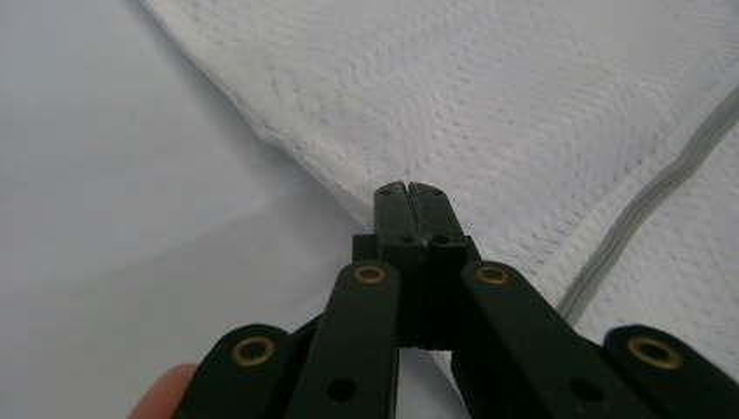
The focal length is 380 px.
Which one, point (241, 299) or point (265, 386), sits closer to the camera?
point (265, 386)

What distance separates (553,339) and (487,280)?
1.8cm

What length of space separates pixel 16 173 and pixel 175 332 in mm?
85

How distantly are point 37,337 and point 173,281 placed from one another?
0.141 ft

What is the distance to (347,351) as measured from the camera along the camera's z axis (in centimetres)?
5.7

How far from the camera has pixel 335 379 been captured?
0.052 meters

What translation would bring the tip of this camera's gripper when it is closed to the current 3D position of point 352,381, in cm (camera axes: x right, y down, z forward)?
(-1.2, 2.1, -6.0)

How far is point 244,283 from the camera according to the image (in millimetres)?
147

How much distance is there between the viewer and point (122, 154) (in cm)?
15.3

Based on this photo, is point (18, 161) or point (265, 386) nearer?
point (265, 386)

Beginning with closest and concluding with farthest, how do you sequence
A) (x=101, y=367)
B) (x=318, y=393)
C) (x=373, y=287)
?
(x=318, y=393), (x=373, y=287), (x=101, y=367)

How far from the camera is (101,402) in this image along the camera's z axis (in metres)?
0.122

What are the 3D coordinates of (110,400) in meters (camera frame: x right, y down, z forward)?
(-0.085, 0.062, 0.123)

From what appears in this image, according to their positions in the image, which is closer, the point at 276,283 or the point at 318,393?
the point at 318,393

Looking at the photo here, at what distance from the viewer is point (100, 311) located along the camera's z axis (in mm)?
131

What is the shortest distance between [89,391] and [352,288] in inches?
4.35

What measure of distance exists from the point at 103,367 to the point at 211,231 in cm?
5.7

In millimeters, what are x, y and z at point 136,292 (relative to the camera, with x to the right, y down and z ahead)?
(-85, 30, 136)

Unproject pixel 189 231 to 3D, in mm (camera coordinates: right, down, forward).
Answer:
(-71, 8, 149)

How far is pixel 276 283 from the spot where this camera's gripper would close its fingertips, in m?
0.066

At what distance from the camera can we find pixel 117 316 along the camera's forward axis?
132 mm

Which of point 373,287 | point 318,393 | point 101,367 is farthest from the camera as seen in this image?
point 101,367

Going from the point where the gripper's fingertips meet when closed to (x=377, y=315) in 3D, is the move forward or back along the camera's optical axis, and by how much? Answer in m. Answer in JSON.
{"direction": "back", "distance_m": 0.047}

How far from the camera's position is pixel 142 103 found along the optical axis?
0.536ft

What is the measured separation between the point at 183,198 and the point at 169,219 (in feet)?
0.033

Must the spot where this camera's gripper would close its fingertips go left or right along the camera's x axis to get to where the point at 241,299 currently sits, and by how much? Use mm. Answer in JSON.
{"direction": "left", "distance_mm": 59}

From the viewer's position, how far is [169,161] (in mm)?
157
